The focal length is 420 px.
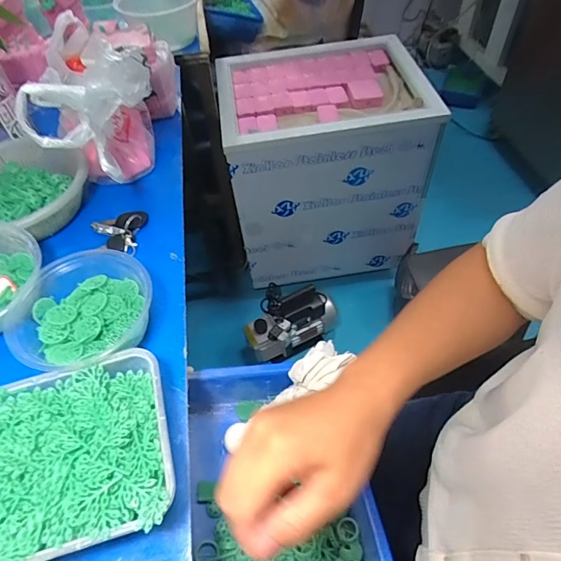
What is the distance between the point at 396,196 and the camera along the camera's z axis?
3.590ft

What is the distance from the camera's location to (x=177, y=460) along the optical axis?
367 mm

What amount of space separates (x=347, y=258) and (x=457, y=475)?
943 mm

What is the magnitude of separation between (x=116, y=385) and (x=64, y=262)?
152 millimetres

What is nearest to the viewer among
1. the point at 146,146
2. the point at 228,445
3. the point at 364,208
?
the point at 228,445

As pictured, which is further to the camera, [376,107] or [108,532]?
[376,107]

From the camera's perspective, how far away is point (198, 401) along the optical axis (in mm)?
524

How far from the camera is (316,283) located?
1.328 m

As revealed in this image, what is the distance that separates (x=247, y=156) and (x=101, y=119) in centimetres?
50.4

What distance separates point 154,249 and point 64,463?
0.870 ft

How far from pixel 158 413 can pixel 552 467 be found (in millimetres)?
273

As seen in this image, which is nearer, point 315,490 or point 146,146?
point 315,490

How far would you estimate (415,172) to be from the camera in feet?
3.387

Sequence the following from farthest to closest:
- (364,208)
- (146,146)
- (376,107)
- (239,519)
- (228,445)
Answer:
(364,208) → (376,107) → (146,146) → (228,445) → (239,519)

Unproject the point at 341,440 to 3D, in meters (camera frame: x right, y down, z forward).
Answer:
(0.036, 0.096, 0.249)

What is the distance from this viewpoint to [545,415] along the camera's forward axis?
0.734ft

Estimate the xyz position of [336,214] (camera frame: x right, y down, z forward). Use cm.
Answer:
(15.1, -17.6, 110.9)

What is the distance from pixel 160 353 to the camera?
431 mm

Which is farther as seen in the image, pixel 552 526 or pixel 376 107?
pixel 376 107

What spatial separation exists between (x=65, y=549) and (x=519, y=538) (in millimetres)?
303

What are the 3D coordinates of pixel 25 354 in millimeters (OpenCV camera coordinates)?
(-230, 67, 375)

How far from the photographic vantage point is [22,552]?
287 millimetres

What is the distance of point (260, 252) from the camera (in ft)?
3.891
